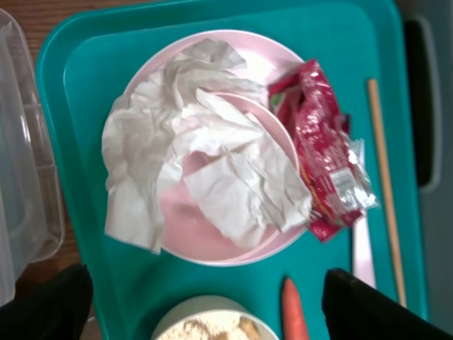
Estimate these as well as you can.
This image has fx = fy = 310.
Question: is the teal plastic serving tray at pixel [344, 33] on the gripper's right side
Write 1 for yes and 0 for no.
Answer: 1

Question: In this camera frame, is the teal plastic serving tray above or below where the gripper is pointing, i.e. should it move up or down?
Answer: up

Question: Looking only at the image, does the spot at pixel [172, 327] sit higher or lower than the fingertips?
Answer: lower

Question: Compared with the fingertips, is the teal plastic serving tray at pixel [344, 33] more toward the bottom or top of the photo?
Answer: top

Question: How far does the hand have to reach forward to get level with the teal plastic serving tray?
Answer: about 23 centimeters

